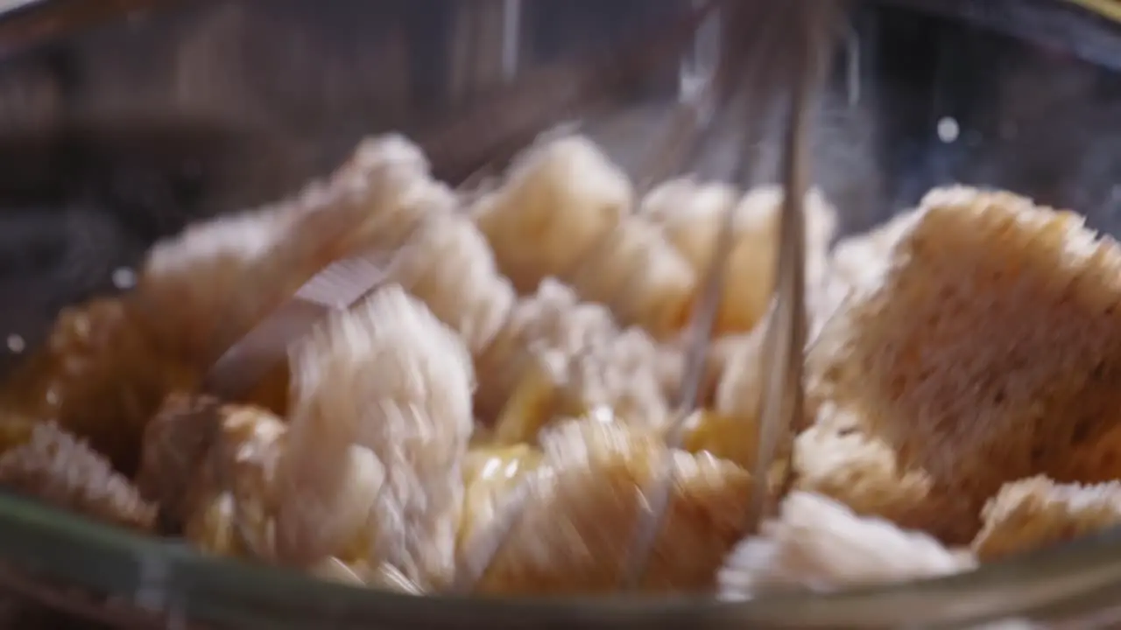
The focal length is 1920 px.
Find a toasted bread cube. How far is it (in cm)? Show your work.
Pixel: (832, 553)
Edges: (729, 557), (971, 555)
Apparent size = √((971 − 729)² + (557 − 555)²) = 242 px
Real size ≈ 3.4 cm
Distance from the camera = focal length × real size / apparent size = 1920 × 3.4 / 242 = 27.0 cm
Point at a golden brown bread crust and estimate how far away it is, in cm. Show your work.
Pixel: (177, 453)
Edges: (161, 527), (195, 395)
Apparent size = √((195 − 161)² + (527 − 395)²) = 136 px
Real size ≈ 2.5 cm
Distance from the camera = focal length × real size / apparent size = 1920 × 2.5 / 136 = 35.3 cm
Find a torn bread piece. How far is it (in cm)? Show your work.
Pixel: (391, 419)
Edges: (376, 294), (396, 567)
Apparent size = √((396 − 376)² + (567 − 294)²) = 274 px
Real size ≈ 4.7 cm
Distance from the camera = focal length × real size / apparent size = 1920 × 4.7 / 274 = 32.9 cm
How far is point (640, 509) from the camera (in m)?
0.296
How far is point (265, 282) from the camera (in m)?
0.403
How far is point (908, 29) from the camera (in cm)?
46.1
